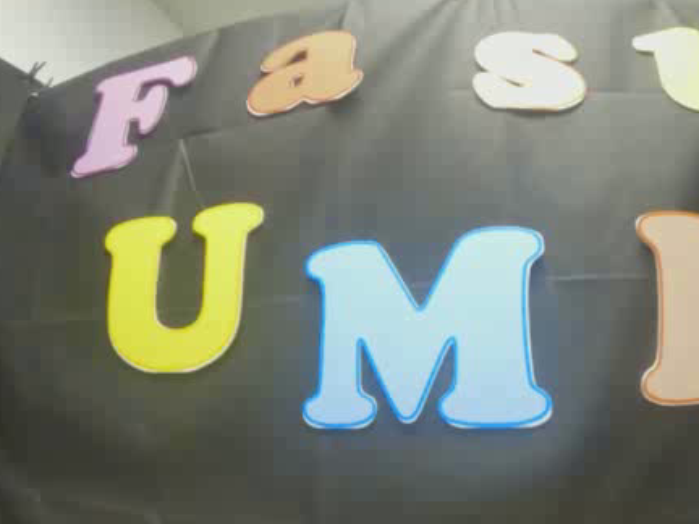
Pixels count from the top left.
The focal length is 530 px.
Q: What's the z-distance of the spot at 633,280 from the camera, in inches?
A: I'd say 26.5 inches.
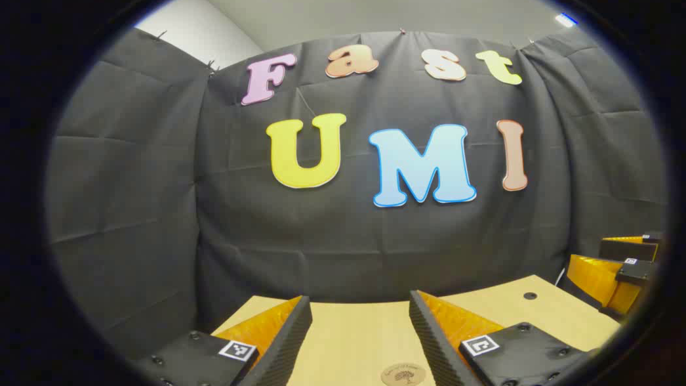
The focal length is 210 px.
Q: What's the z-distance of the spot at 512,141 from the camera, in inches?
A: I'd say 22.7 inches.
